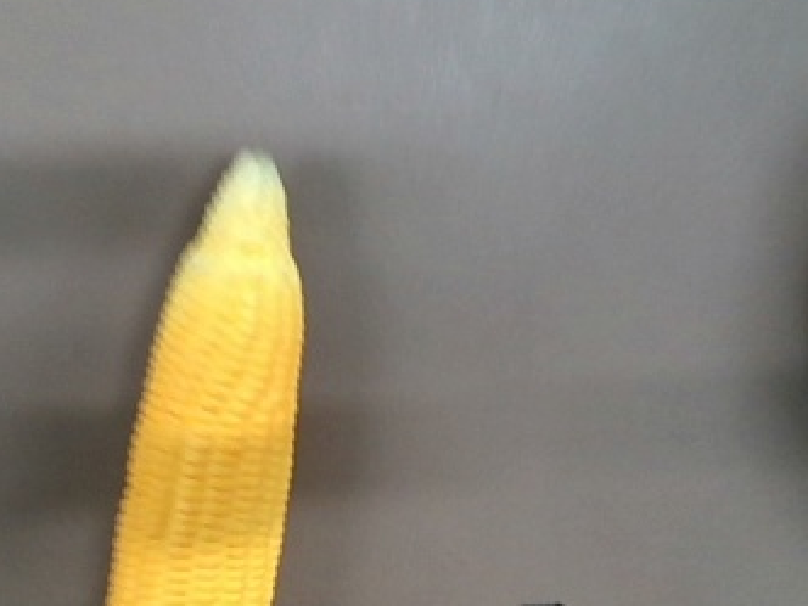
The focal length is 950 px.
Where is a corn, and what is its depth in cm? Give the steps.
Position in the image: (200, 517)
Endpoints: (129, 465), (287, 491)
Size in pixels = √((287 − 129)² + (491 − 465)²) = 160 px
Physical size ≈ 4.6 cm
Depth = focal length × physical size / size in pixels = 950 × 4.6 / 160 = 27.3 cm
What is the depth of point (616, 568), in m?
0.315
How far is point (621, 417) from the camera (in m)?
0.304
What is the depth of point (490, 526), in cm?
31.1
